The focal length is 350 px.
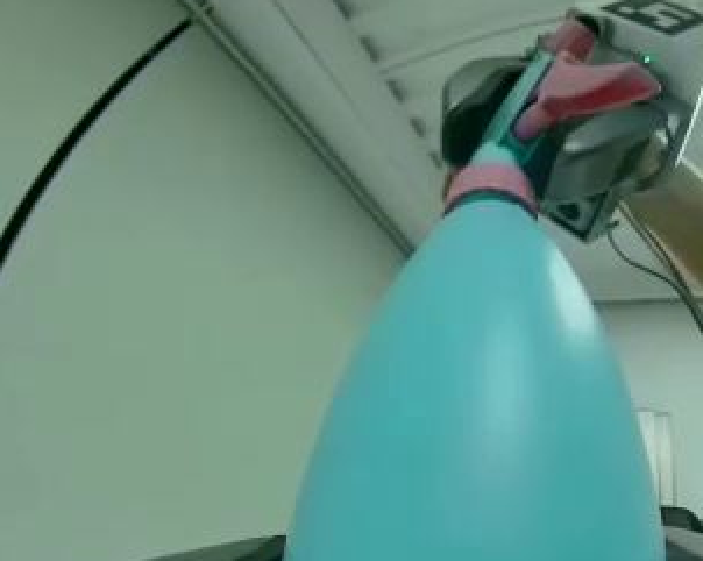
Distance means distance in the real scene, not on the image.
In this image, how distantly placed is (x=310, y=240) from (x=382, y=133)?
2.211ft

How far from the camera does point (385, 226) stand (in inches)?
86.88

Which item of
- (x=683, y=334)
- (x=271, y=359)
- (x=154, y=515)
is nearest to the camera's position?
(x=154, y=515)

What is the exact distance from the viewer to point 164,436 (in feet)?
3.503

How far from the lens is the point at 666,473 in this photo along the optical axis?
4.344 feet

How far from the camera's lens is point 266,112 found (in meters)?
1.600

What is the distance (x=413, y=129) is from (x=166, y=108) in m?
1.261

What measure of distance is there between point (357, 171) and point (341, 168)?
10.2cm

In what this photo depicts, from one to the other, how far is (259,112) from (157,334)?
1.001m

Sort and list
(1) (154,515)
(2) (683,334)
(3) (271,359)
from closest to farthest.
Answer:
(1) (154,515), (3) (271,359), (2) (683,334)

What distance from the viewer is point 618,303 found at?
2322 millimetres

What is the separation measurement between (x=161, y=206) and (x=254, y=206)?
1.270 feet

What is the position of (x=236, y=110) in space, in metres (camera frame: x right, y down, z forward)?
(-0.487, -0.698, 1.480)

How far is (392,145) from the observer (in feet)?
6.246

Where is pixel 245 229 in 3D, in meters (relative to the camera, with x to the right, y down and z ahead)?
(-0.418, -0.206, 1.458)

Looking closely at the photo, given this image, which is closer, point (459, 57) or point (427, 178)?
point (459, 57)

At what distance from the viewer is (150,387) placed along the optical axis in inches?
42.40

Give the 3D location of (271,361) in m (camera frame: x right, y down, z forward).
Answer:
(-0.337, 0.323, 1.456)

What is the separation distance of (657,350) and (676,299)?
1.673 feet

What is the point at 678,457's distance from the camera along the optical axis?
1.396 metres

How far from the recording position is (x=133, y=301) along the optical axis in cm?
109.3

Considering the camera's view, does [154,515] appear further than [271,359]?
No

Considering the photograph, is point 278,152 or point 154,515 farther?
point 278,152
